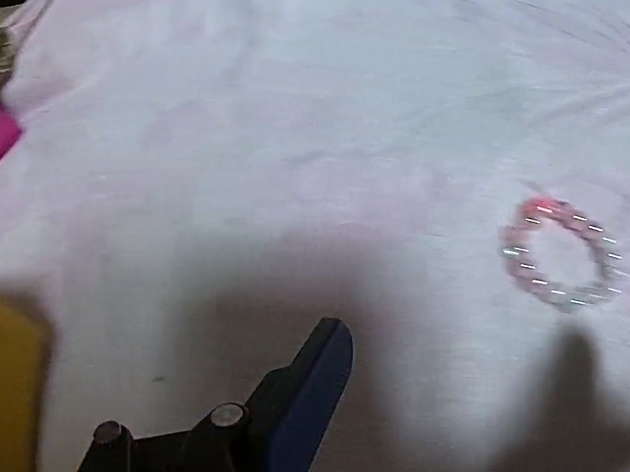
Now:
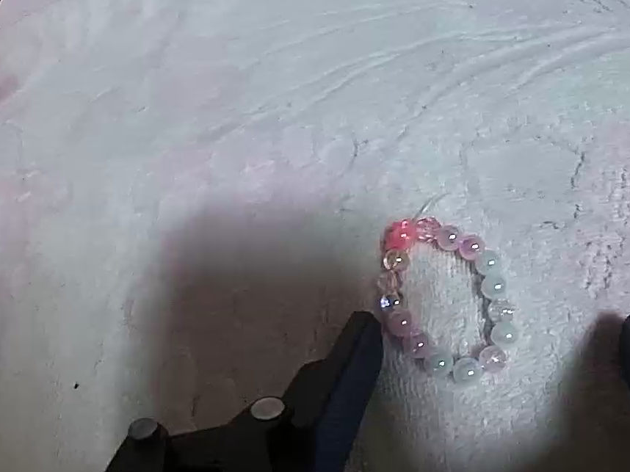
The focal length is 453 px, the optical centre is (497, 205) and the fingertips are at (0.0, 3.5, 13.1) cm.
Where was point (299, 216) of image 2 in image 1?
[391, 237]
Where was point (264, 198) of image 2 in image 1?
[358, 219]
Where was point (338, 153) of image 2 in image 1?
[425, 185]
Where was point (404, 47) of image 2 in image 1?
[473, 91]
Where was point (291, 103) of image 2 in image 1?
[374, 134]
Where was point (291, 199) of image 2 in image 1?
[383, 221]
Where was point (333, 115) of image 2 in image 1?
[415, 150]
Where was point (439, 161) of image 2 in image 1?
[510, 197]
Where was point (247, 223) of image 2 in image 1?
[340, 240]
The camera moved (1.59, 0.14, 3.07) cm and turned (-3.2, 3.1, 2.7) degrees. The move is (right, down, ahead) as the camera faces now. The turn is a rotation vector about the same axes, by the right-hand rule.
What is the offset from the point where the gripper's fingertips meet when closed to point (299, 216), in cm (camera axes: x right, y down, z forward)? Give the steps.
Same point in image 1: (391, 237)
Lens distortion: too large to triangulate
Depth by eye ≈ 14.4 cm
Right of the camera ≈ -6.8 cm
Down from the camera ≈ 0.4 cm
Offset = (right, down, depth) - fingertips = (-6.8, 0.4, 14.4) - (0.0, 3.5, 13.1) = (-6.8, -3.1, 1.3) cm
Is that point where the fingertips would close? no
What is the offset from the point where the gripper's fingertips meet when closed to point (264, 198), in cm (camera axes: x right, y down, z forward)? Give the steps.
Same point in image 1: (358, 219)
Lens distortion: too large to triangulate
Depth by eye ≈ 14.8 cm
Right of the camera ≈ -8.4 cm
Down from the camera ≈ -0.2 cm
Offset = (right, down, depth) - fingertips = (-8.4, -0.2, 14.8) - (0.0, 3.5, 13.1) = (-8.4, -3.7, 1.7) cm
Is that point where the fingertips would close? no
